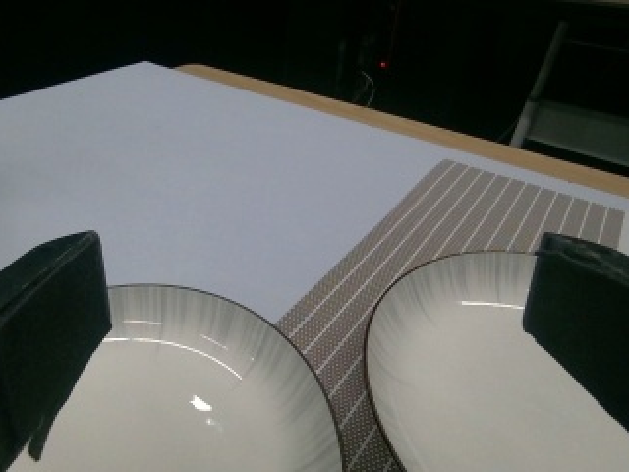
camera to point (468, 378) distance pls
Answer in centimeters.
roughly 22 cm
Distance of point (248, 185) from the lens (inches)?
roughly 14 in
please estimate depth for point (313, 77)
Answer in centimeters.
roughly 176 cm
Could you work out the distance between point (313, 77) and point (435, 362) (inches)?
roughly 66 in
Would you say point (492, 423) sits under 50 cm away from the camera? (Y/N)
Y
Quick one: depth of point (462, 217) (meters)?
roughly 0.35 m
